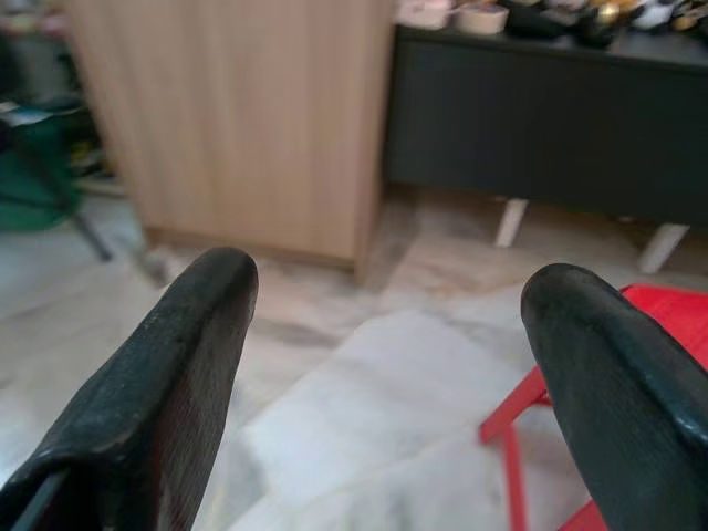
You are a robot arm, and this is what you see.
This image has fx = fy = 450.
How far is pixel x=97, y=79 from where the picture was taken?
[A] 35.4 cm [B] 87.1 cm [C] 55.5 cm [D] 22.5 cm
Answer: B
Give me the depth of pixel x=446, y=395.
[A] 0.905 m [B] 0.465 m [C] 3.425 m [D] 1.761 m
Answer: A
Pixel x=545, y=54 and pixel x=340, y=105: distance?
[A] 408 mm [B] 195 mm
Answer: A
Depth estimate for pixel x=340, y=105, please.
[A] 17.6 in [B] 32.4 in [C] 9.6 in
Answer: B
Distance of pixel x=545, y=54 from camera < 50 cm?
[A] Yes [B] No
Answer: B
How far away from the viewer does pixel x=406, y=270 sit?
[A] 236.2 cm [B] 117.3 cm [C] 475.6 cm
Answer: B
